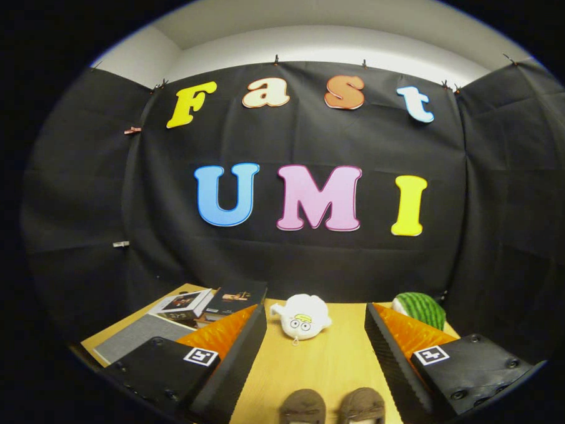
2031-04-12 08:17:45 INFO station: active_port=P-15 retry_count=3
Question: Tell me the distance between the camera and the point at (202, 300). Roughly is fine.
Answer: 59 cm

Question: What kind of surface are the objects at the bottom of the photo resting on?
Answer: They are resting on a light wood-coloured tabletop.

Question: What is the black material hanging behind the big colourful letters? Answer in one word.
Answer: Fabric

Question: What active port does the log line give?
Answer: P-15

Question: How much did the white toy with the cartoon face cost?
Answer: Can't tell from the photo.

